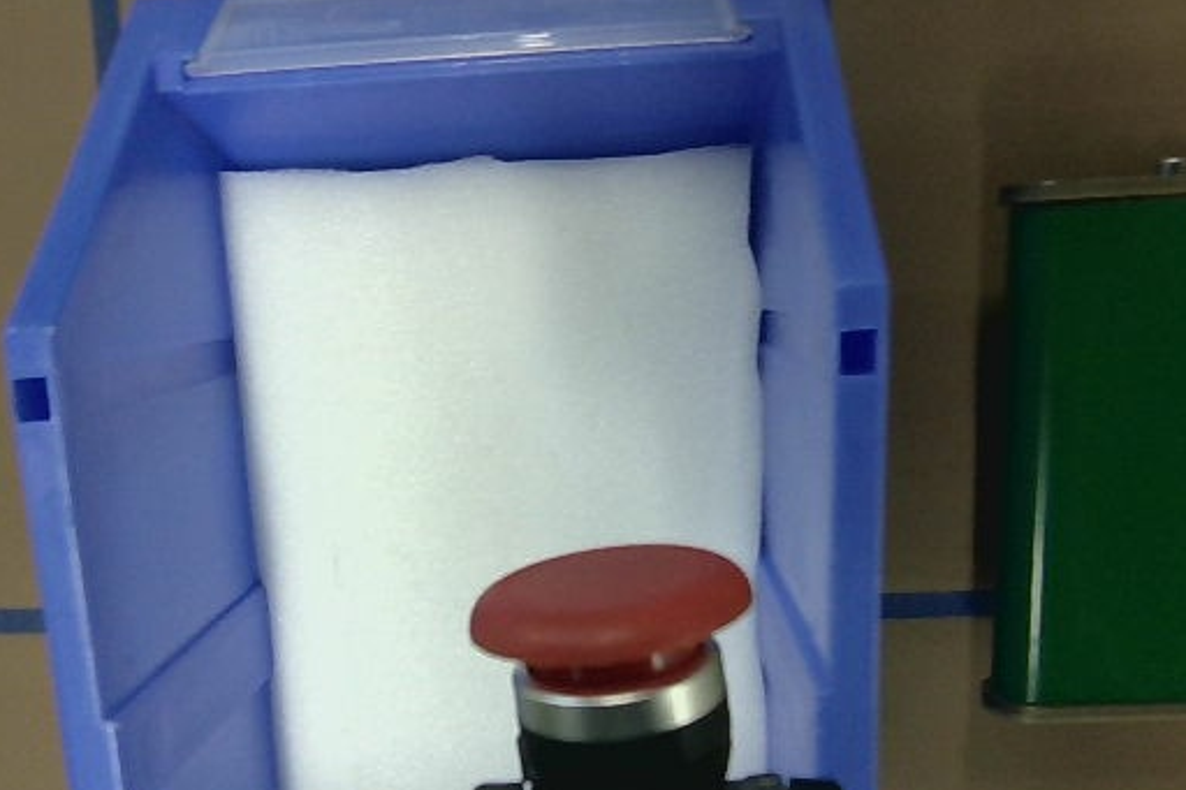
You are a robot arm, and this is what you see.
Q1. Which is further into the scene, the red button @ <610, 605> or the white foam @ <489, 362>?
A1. the white foam

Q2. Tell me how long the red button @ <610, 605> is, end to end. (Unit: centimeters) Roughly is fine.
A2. 3 cm

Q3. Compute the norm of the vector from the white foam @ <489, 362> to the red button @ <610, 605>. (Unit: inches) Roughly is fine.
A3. 9 in

